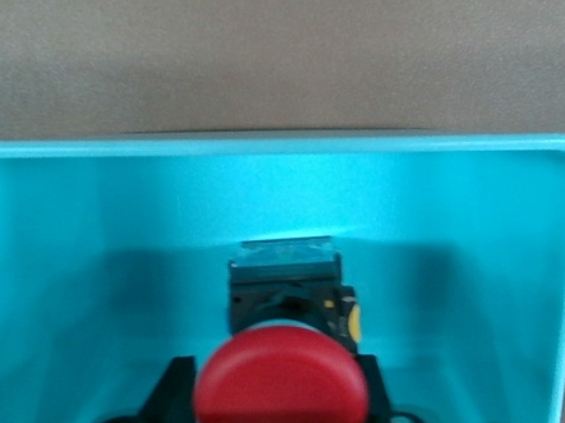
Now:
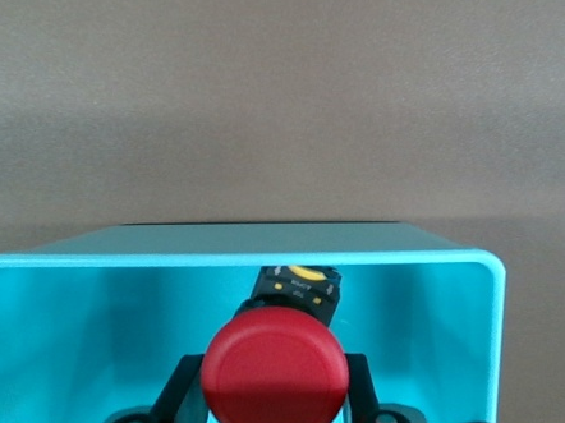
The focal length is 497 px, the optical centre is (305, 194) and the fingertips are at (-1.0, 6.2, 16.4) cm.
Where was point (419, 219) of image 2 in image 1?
[460, 128]
